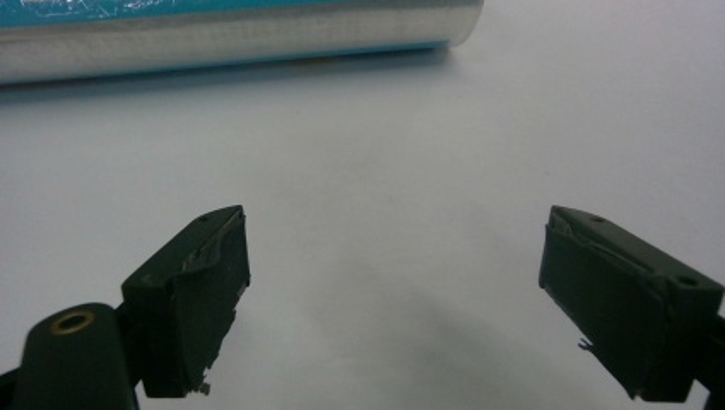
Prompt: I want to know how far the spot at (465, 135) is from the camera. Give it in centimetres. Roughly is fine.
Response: 17 centimetres.

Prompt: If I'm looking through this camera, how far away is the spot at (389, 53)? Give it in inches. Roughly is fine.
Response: 8 inches.

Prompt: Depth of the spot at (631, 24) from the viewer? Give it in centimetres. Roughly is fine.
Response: 24 centimetres.

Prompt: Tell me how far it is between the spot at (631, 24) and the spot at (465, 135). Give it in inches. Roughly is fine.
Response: 7 inches.

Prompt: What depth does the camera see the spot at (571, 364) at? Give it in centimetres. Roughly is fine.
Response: 12 centimetres.

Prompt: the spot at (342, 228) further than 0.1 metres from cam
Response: Yep.

